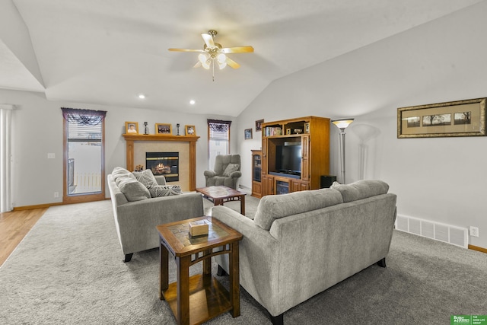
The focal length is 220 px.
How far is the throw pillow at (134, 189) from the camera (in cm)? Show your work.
Endpoints: (118, 189), (147, 189)
Physical size ≈ 33.6 cm
Apparent size = 147 - 118 = 29 px
Depth = focal length · physical size / apparent size = 220 · 33.6 / 29 = 254.9 cm
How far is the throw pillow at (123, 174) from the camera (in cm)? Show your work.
Endpoints: (112, 179), (134, 176)
Physical size ≈ 35.8 cm
Apparent size = √((134 - 112)² + (179 - 176)²) = 22 px
Depth = focal length · physical size / apparent size = 220 · 35.8 / 22 = 358.0 cm
